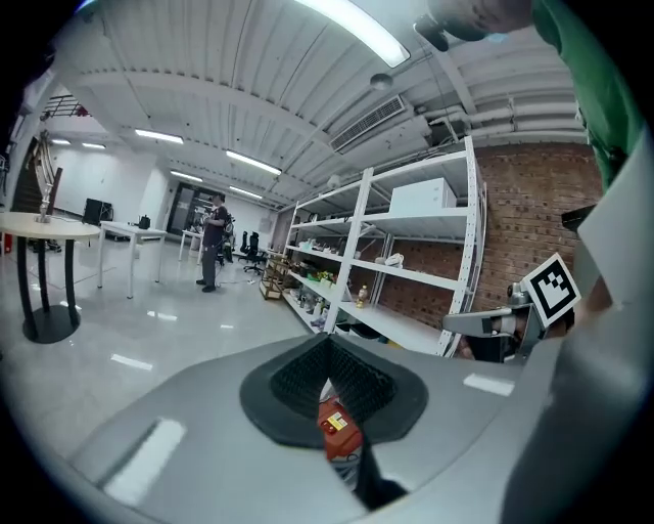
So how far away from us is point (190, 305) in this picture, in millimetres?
Its depth is about 1488 mm.
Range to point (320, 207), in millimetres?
Roughly 2709 mm.
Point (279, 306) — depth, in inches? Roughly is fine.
Around 96 in.
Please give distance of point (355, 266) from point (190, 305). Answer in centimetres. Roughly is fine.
Roughly 225 cm in a straight line.
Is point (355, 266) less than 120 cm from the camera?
No.
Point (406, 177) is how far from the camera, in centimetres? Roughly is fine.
Roughly 117 cm from the viewpoint.
